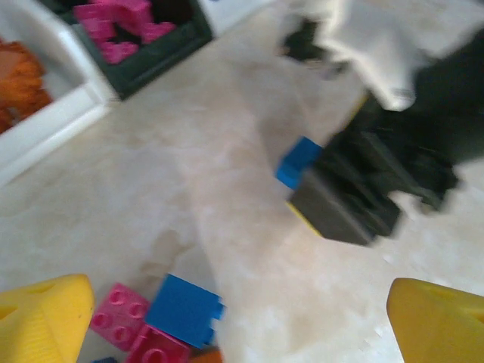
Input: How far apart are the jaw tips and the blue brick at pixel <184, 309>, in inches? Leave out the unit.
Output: 4.2
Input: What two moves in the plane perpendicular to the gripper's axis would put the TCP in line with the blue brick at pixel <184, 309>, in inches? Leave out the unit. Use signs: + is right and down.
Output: (-1.3, 3.1)
